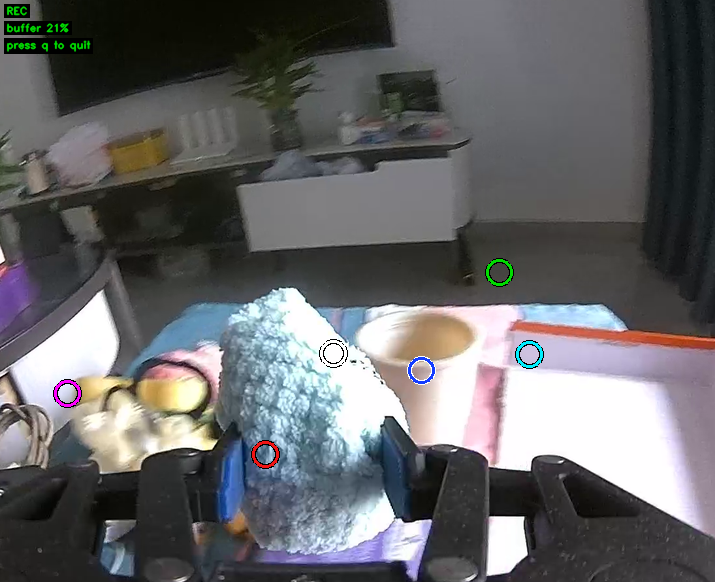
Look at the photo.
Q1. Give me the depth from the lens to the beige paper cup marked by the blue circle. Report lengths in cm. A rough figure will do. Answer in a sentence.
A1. The image puts the beige paper cup marked by the blue circle at a depth of 30 cm.

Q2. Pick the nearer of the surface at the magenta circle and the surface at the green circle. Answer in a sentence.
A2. When the surface at the magenta circle and the surface at the green circle are compared by distance to the camera, the closer is the surface at the magenta circle.

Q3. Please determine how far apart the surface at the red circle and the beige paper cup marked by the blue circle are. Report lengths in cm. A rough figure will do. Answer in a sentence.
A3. The straight-line distance between the surface at the red circle and the beige paper cup marked by the blue circle is 20 cm.

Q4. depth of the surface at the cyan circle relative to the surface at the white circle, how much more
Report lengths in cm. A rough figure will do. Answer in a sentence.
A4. From the viewpoint, the surface at the cyan circle is farther than the surface at the white circle by approximately 32 cm.

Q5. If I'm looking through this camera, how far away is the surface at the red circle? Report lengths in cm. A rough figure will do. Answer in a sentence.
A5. The distance between the lens and the surface at the red circle is 11 cm.

